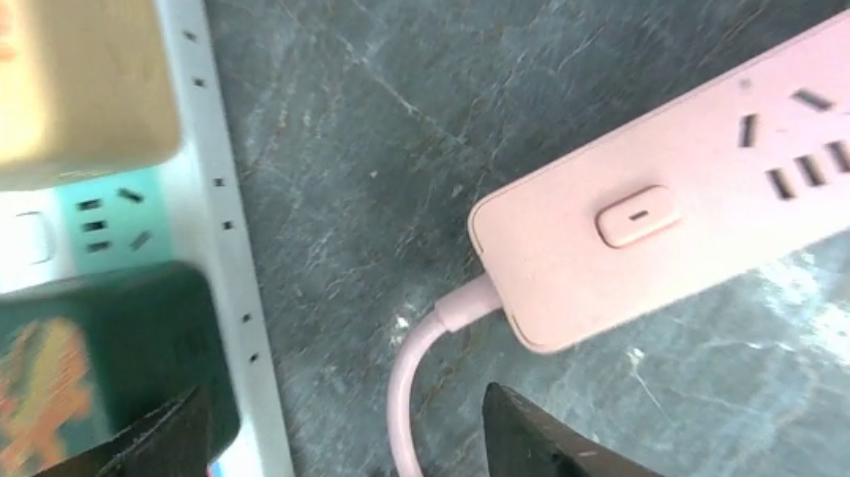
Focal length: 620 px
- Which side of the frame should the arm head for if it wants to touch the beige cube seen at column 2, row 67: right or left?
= left
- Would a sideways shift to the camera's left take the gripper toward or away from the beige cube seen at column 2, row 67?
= toward
